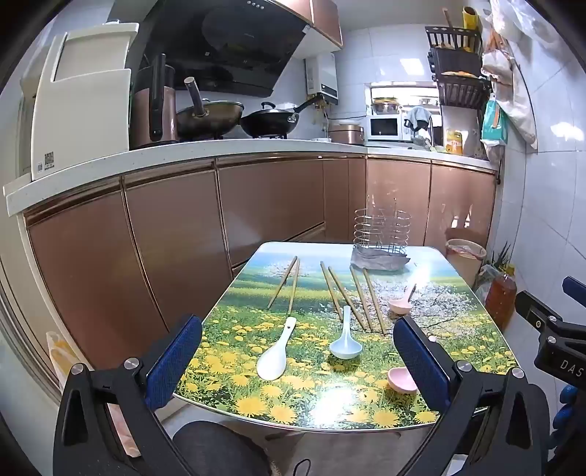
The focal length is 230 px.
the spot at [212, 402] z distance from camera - 23.5 cm
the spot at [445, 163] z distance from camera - 107.2 cm
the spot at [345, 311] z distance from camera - 40.3 cm
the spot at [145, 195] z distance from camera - 41.0 cm
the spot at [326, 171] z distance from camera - 100.4 cm
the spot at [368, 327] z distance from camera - 36.8 cm
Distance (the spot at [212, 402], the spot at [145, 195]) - 43.2 cm
